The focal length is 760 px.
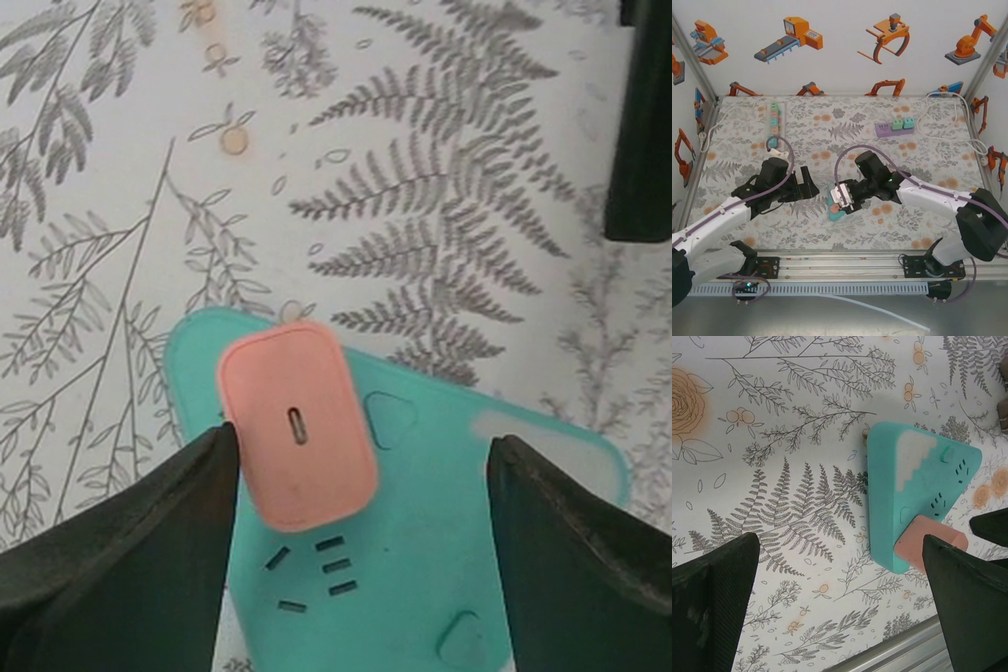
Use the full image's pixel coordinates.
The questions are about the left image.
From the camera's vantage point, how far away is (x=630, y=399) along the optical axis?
0.894 feet

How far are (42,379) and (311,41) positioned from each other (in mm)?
136

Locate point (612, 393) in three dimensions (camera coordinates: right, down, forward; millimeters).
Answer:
(101, 21, 270)

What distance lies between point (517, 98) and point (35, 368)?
185 millimetres

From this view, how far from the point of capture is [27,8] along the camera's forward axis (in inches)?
8.81

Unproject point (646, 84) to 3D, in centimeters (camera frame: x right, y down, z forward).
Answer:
(4.8, -3.9, 11.5)

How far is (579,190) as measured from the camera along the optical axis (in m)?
0.273

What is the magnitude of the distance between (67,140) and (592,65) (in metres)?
0.188

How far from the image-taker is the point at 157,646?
95mm

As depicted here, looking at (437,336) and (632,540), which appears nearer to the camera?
(632,540)

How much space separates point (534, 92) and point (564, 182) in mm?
34

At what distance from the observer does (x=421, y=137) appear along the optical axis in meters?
0.257

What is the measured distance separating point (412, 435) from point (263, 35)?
0.137 metres

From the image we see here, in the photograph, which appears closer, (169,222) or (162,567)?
(162,567)

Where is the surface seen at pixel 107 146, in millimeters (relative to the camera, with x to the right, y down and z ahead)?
(-67, -56, 227)

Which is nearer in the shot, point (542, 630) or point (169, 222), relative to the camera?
point (542, 630)

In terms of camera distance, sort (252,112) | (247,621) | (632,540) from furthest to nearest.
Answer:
(252,112) → (247,621) → (632,540)

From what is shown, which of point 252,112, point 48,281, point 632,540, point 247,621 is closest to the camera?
point 632,540

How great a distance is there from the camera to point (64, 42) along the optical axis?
226 millimetres

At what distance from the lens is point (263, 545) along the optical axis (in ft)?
0.642

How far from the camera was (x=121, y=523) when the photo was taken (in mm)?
97

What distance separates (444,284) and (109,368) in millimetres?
111

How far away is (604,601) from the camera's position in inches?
2.87
